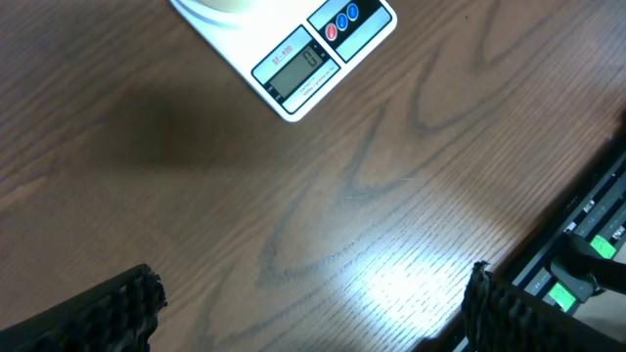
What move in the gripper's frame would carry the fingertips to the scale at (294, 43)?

Go 1.9 centimetres left, 5.3 centimetres up and 25.0 centimetres forward.

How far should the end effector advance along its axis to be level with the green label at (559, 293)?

That'd be 15.6 centimetres.

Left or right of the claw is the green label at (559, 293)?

For the green label at (559, 293), it's right.

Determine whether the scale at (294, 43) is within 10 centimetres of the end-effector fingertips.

Nope.

